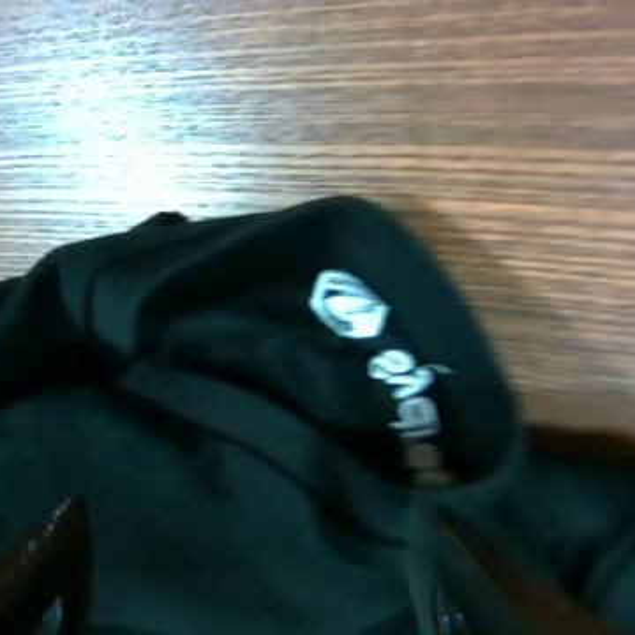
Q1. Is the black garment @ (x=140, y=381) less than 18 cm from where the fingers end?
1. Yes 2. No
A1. 1.

